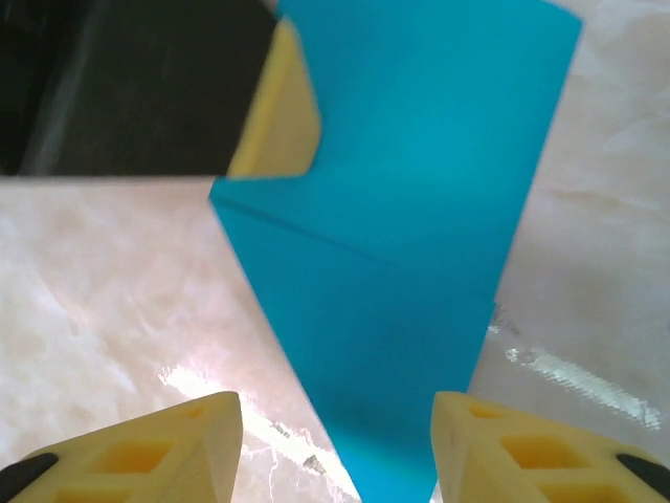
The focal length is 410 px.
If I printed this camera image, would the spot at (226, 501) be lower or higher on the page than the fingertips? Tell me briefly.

The spot at (226, 501) is lower in the camera image.

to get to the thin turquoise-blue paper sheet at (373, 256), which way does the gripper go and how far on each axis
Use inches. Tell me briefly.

0.5 inches right, 0.4 inches up and 2.4 inches forward, gripper frame.

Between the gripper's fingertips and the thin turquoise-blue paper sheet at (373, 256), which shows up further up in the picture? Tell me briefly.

In the picture, the thin turquoise-blue paper sheet at (373, 256) appears further up.

